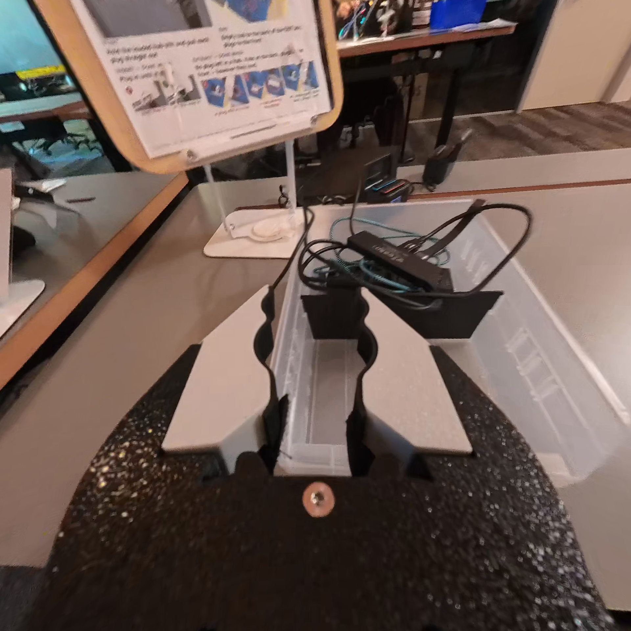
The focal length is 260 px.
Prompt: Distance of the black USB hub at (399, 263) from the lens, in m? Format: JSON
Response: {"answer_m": 0.275}

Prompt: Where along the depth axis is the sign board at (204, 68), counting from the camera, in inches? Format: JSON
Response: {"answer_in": 13.1}

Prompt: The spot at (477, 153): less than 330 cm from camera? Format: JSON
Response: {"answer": true}

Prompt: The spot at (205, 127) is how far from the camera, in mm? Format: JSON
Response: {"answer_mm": 354}

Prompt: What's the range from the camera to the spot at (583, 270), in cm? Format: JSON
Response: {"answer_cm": 37.0}

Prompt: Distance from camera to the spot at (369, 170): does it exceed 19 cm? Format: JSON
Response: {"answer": true}

